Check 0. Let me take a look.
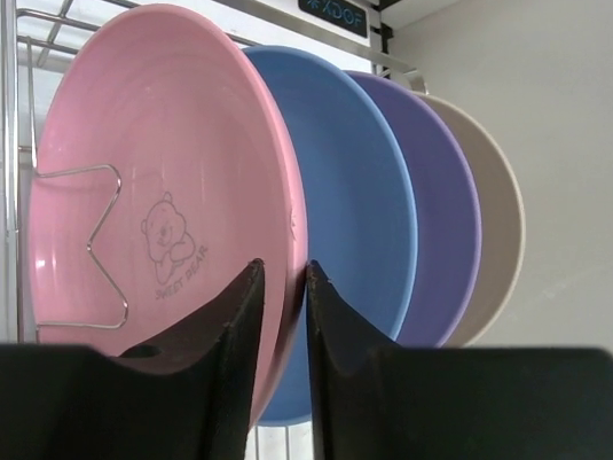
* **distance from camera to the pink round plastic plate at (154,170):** 20.6 centimeters.
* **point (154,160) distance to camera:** 20.7 centimeters.
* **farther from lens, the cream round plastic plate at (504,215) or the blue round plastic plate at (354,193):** The cream round plastic plate.
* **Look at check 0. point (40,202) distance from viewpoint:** 24.2 centimeters.
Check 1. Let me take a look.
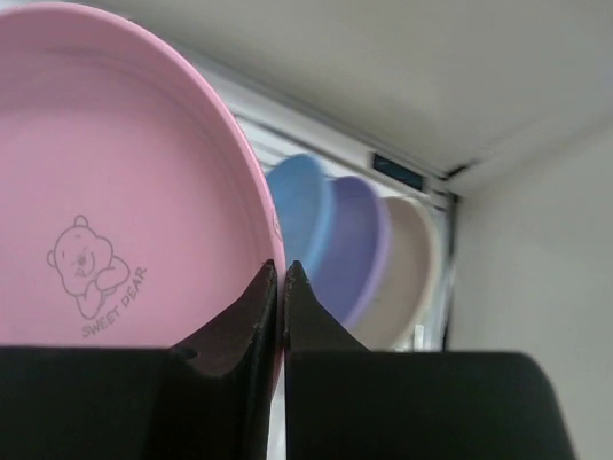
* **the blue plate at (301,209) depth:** 45.3 centimeters.
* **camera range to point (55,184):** 18.8 centimeters.
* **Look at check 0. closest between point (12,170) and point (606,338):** Point (12,170).
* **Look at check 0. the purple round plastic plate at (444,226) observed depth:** 24.6 centimeters.
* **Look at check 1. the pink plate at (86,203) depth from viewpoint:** 18.5 centimeters.
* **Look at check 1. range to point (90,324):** 18.8 centimeters.
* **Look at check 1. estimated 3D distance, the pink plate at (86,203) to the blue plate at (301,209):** 28.2 centimeters.
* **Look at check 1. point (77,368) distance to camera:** 3.2 centimeters.
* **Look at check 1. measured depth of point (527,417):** 3.1 centimeters.
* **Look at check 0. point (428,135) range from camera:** 24.6 centimeters.
